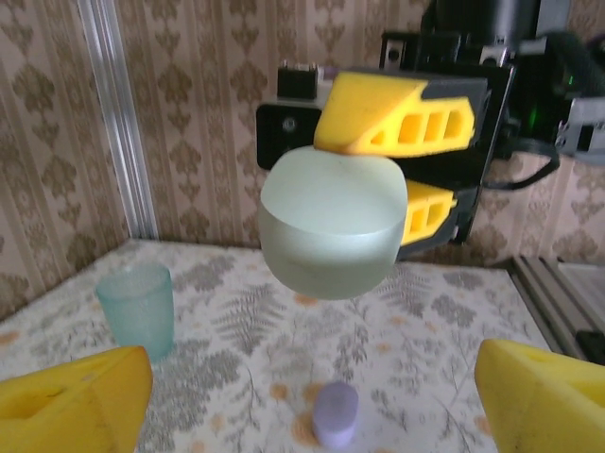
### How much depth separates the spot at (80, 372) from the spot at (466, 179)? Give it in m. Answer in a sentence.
Subtracting the depth of the spot at (80, 372) from that of the spot at (466, 179) gives 0.097m.

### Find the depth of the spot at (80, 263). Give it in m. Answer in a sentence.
The spot at (80, 263) lies at roughly 0.648m from the camera.

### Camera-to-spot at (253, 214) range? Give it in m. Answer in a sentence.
The depth at the spot at (253, 214) is 0.729m.

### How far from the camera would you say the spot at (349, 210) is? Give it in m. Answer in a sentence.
The spot at (349, 210) is at a depth of 0.091m.

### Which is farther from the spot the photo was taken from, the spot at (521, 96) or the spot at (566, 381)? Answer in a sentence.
As for the spot at (521, 96) and the spot at (566, 381), the farther away is the spot at (521, 96).

